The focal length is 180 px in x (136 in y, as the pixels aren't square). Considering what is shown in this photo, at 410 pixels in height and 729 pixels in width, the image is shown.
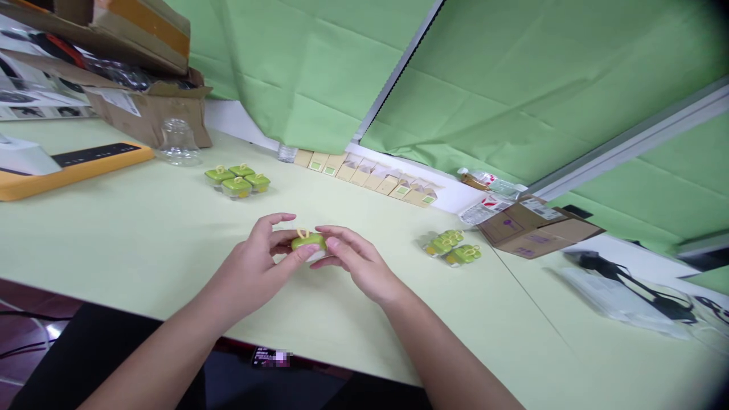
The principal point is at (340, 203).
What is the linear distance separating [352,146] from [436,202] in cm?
42.2

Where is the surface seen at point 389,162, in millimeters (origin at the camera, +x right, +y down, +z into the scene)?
(162, -182, 598)

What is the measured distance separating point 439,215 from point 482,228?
0.164m

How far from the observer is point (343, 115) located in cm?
48.4

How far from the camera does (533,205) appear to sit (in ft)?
1.885

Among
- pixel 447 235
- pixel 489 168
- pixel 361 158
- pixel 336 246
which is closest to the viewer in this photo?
pixel 336 246

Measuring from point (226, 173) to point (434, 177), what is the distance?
1.991 feet

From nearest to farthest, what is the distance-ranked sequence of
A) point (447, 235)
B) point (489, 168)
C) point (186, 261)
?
1. point (186, 261)
2. point (447, 235)
3. point (489, 168)

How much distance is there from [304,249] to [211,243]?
20.9 centimetres

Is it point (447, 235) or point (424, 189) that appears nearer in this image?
point (447, 235)

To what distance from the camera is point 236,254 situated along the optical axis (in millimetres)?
187

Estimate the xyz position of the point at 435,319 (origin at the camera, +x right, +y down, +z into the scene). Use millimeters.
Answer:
(108, 176, 206)

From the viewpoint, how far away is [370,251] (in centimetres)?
23.4

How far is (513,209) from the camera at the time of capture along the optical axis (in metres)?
0.605

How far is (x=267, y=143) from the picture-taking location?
2.150 ft

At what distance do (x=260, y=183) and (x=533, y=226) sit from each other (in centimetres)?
75.6

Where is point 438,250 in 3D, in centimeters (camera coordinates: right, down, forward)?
(22.6, 14.5, 41.6)

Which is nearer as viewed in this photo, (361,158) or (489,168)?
(361,158)

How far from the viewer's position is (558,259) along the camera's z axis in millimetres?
689

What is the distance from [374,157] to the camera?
23.54 inches

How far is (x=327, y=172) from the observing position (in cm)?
62.5

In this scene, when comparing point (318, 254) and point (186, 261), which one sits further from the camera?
point (186, 261)

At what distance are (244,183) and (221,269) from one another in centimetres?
23.8
